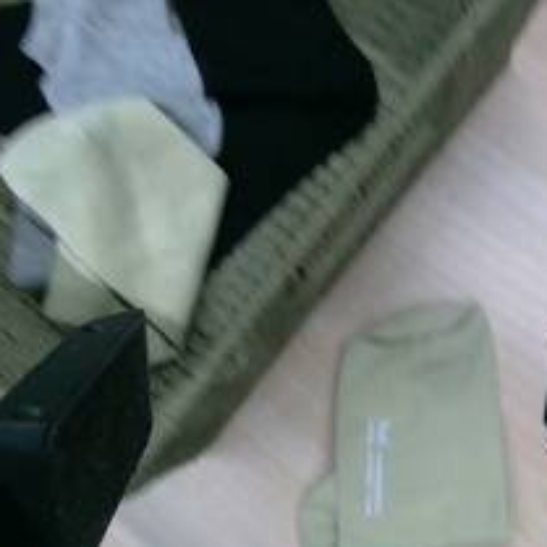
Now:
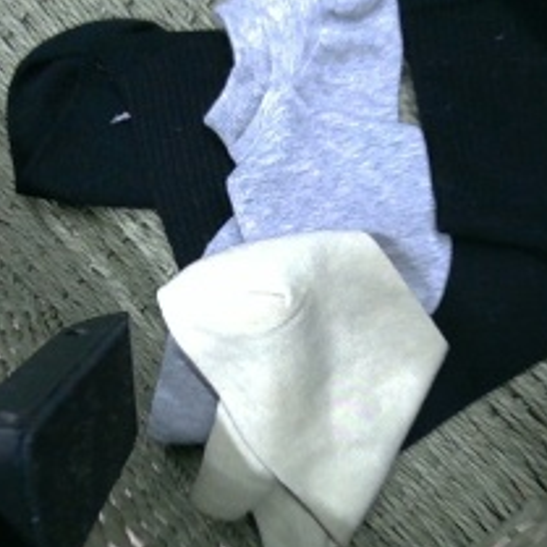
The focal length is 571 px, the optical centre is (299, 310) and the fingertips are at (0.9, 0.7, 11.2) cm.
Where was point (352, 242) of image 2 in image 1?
[134, 104]
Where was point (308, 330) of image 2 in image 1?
[108, 166]
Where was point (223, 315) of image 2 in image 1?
[40, 160]
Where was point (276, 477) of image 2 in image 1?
[105, 283]
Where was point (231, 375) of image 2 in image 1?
[55, 206]
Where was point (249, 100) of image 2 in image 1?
[54, 34]
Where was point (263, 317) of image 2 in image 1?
[69, 156]
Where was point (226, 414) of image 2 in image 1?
[61, 244]
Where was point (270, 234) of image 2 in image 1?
[75, 109]
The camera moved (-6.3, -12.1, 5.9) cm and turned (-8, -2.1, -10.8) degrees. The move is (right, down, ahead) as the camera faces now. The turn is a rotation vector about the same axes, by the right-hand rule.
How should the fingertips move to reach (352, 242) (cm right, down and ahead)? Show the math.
Same point in image 1: (134, 104)
Lens distortion: small
Without the rotation = (134, 104) rotated by (8, 2.1, 10.8) degrees = (198, -16)
Disparity in y = -16 − 242 = -258 px
Pixels from centre = -16 − 310 = -326 px
Depth = (focal length × move down − pixels from centre × move ahead) ÷ disparity = (571 × (-12.1) − (-326) × 5.9) ÷ (-258) = (-6909.1 − (-1923.4)) ÷ (-258) = -4985.7 ÷ (-258) = 19.3 cm
Right of the camera = (x − centre x) × depth ÷ focal length = (352 − 299) × 19.3 ÷ 571 = 1.8 cm
Down from the camera = (y − centre y) × depth ÷ focal length = (242 − 310) × 19.3 ÷ 571 = -2.3 cm
From the fingertips = (right, down, depth) − fingertips = (1.8, -2.3, 19.3) − (0.9, 0.7, 11.2) = (0.9, -3.0, 8.1) cm
Between the fingers? no
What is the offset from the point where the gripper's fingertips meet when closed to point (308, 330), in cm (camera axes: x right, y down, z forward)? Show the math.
Same point in image 1: (108, 166)
Lens distortion: small
Without the rotation = (108, 166) rotated by (8, 2.1, 10.8) degrees = (161, 47)
Disparity in y = 47 − 330 = -283 px
Pixels from centre = 47 − 310 = -263 px
Depth = (focal length × move down − pixels from centre × move ahead) ÷ disparity = (571 × (-12.1) − (-263) × 5.9) ÷ (-283) = (-6909.1 − (-1551.7)) ÷ (-283) = -5357.4 ÷ (-283) = 18.9 cm
Right of the camera = (x − centre x) × depth ÷ focal length = (308 − 299) × 18.9 ÷ 571 = 0.3 cm
Down from the camera = (y − centre y) × depth ÷ focal length = (330 − 310) × 18.9 ÷ 571 = 0.7 cm
From the fingertips = (right, down, depth) − fingertips = (0.3, 0.7, 18.9) − (0.9, 0.7, 11.2) = (-0.6, 0.0, 7.7) cm
Between the fingers? no
